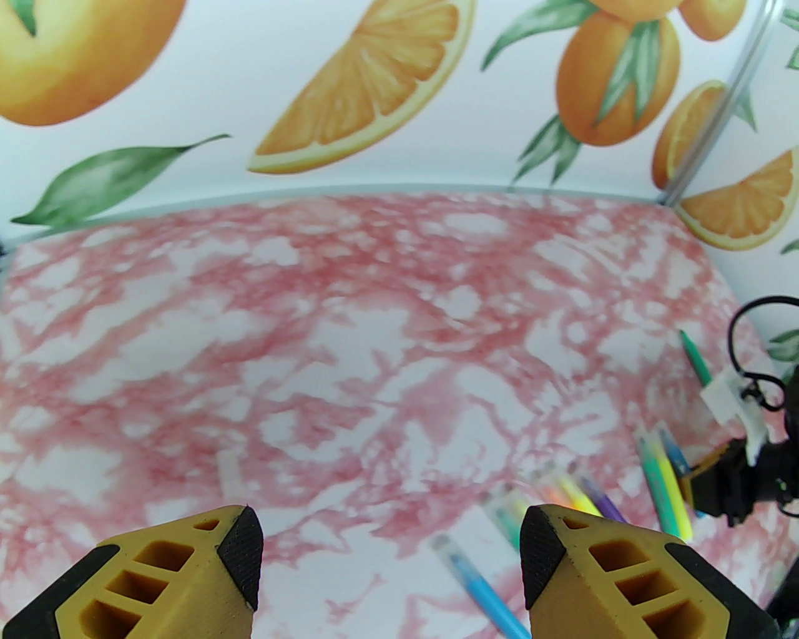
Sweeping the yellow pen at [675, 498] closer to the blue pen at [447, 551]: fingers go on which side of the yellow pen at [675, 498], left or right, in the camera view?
right
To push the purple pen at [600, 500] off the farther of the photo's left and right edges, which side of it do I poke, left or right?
right
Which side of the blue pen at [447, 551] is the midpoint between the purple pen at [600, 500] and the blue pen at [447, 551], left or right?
right
